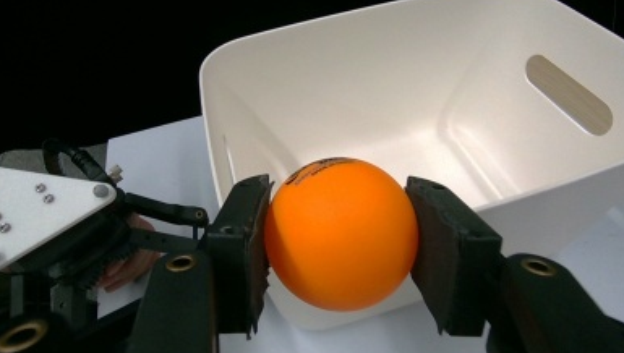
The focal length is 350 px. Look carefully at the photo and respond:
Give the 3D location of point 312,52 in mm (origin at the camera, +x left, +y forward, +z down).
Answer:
(0, 279, -98)

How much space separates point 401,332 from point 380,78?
0.213 m

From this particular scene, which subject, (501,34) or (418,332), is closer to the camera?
(418,332)

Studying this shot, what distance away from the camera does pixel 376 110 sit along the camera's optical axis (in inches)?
13.60

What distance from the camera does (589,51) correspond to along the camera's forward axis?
0.244m

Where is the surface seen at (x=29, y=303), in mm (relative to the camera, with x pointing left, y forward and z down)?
(164, 199, 74)

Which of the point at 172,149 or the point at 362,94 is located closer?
the point at 362,94

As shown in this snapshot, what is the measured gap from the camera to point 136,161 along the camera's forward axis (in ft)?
1.257

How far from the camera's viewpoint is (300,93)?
11.95 inches

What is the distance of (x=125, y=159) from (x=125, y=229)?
0.197 m

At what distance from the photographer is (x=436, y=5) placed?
0.283m

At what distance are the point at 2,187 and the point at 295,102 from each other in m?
0.209

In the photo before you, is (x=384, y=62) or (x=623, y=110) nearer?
(x=623, y=110)

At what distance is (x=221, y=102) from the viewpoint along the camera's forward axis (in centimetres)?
25.8

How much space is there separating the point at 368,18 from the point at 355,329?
23.9 cm

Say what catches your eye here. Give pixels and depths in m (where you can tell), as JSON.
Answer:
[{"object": "orange ball", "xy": [341, 235]}, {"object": "bin", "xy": [381, 96], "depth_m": 0.335}]

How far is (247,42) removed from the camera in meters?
0.251

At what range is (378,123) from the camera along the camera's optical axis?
0.357m
